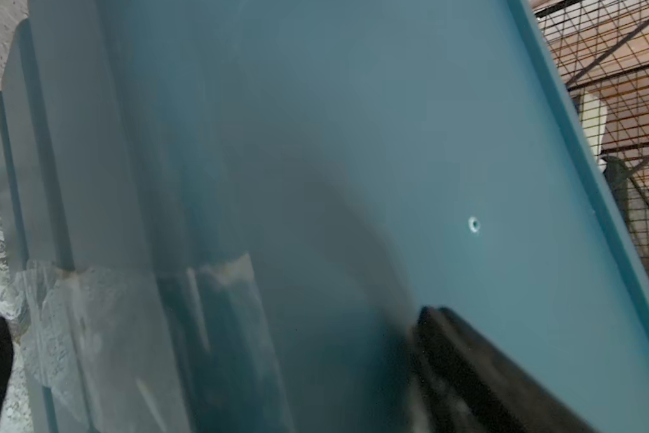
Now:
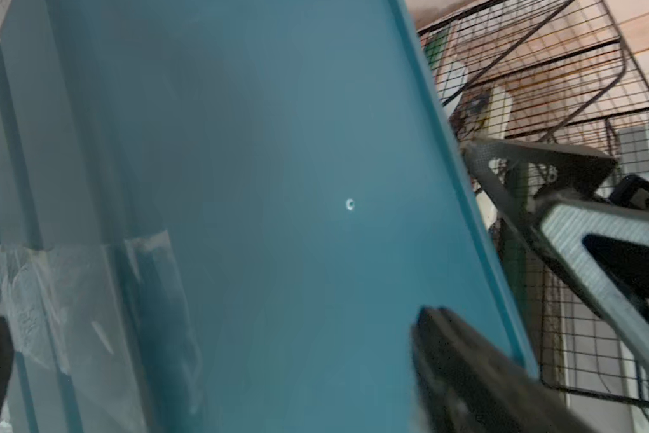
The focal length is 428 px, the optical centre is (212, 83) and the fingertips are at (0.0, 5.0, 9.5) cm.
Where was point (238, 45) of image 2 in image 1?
[325, 9]
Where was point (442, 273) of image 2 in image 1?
[590, 322]
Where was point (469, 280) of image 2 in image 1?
[623, 333]
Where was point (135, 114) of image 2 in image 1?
[198, 87]
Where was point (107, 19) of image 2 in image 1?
out of view
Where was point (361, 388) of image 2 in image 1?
out of view
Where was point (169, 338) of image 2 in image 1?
[256, 425]
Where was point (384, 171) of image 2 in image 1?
[511, 184]
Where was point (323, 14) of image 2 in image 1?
out of view
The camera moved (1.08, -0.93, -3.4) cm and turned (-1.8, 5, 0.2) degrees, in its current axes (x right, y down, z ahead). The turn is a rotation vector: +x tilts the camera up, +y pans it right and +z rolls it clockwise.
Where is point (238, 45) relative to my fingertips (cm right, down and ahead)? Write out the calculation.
In image 1: (325, 9)
Lens distortion: small
Corrected for the turn = (325, 9) rotated by (1.8, -5, -0.2) degrees = (286, -4)
Disparity in y = -4 − 45 = -49 px
Pixels from centre = -4 − 83 = -87 px
Depth = (focal length × move down − pixels from centre × move ahead) / disparity = (428 × (-0.93) − (-87) × (-3.4)) / (-49) = (-398.04 − 295.8) / (-49) = -693.84 / (-49) = 14.2 cm
Right of the camera = (x − centre x) × depth / focal length = (238 − 212) × 14.2 / 428 = 0.9 cm
Down from the camera = (y − centre y) × depth / focal length = (45 − 83) × 14.2 / 428 = -1.3 cm
From the fingertips = (right, down, depth) − fingertips = (0.9, -1.3, 14.2) − (0.0, 5.0, 9.5) = (0.9, -6.3, 4.7) cm
Between the fingers? no
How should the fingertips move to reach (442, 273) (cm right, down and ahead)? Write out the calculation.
In image 1: (590, 322)
Lens distortion: small
Corrected for the turn = (590, 322) rotated by (1.8, -5, -0.2) degrees = (524, 288)
Disparity in x = 524 − 442 = 82 px
Pixels from centre = 524 − 212 = 312 px
Depth = (focal length × move right − pixels from centre × move ahead) / disparity = (428 × 1.08 − 312 × (-3.4)) / 82 = (462.24 − (-1060.8)) / 82 = 1523.04 / 82 = 18.6 cm
Right of the camera ≈ 10.1 cm
Down from the camera ≈ 7.7 cm
From the fingertips = (right, down, depth) − fingertips = (10.1, 7.7, 18.6) − (0.0, 5.0, 9.5) = (10.1, 2.7, 9.1) cm
Between the fingers? no
